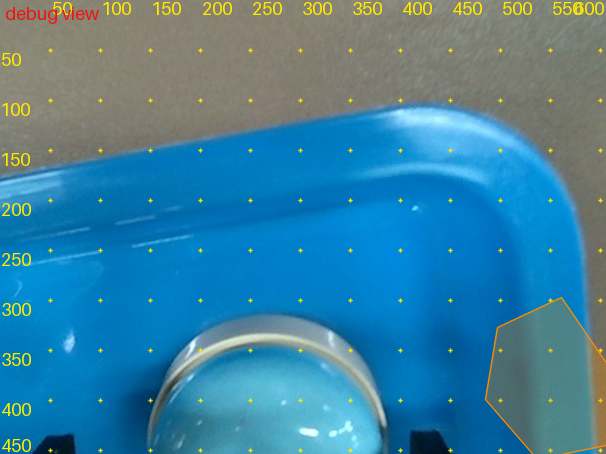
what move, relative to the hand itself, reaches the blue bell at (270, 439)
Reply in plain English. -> To get to the blue bell at (270, 439): 0.8 centimetres right, 1.9 centimetres up and 3.7 centimetres back.
